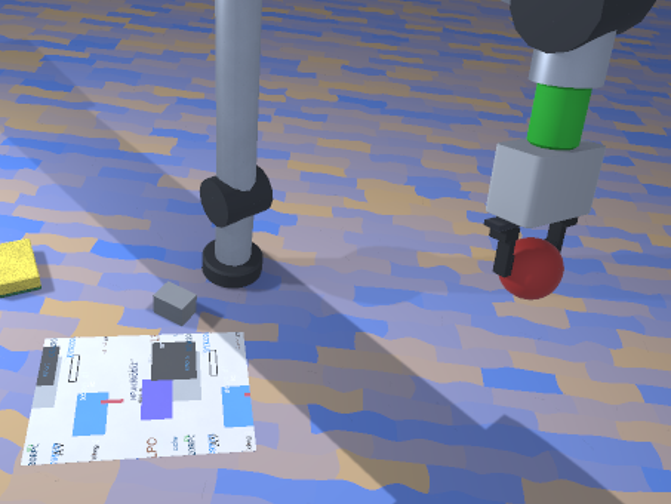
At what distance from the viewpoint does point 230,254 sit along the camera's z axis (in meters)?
1.04

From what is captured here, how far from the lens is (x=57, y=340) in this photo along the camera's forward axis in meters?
0.93

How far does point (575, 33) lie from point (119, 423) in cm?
70.2

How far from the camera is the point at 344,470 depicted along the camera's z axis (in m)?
0.85

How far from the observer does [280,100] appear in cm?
159.9

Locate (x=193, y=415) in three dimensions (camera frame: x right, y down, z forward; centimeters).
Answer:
(-19.5, 22.4, 87.2)

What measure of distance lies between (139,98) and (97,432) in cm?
92.5

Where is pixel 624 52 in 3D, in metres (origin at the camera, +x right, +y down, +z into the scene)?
(0.924, -0.642, 2.154)

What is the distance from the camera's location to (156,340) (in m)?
0.96

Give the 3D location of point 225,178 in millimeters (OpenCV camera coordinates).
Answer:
(-165, -110, 955)

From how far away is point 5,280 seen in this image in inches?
37.90

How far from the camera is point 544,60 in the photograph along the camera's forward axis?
54.6 centimetres

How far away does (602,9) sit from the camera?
0.49 meters

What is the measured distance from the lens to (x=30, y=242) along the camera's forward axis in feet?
3.40
